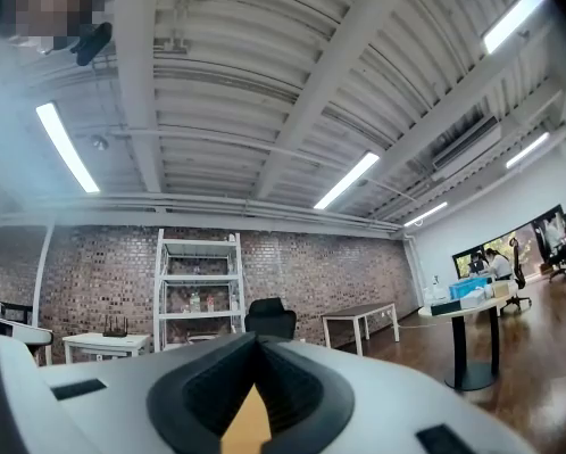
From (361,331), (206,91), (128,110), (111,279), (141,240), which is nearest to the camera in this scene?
(128,110)

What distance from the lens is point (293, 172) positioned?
9.033ft

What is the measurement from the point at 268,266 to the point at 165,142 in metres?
2.369

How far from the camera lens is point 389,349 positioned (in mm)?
2200

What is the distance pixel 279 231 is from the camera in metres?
3.268

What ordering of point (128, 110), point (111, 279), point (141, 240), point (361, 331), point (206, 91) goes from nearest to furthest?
point (128, 110)
point (206, 91)
point (111, 279)
point (141, 240)
point (361, 331)

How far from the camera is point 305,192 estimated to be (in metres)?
3.330

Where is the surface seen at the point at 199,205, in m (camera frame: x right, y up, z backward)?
(-1.227, 0.345, -2.370)

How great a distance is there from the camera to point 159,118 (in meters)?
1.459

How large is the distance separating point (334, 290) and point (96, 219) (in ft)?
14.873

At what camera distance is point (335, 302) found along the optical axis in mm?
3138

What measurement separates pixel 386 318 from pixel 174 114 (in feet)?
18.007

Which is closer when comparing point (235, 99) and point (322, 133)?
point (235, 99)

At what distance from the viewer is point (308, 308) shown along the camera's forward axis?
110.30 inches

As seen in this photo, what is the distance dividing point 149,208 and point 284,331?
2787 mm

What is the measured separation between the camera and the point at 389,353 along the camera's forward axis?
2.082 metres

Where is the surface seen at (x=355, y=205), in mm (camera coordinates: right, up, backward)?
(1724, 530, -4080)

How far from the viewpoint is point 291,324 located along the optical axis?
1.344 metres

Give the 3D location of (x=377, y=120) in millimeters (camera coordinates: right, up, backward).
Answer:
(1265, 1403, -2020)

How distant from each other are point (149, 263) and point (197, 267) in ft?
2.667

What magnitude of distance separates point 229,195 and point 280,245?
4.254 feet

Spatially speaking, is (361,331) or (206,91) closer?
(206,91)
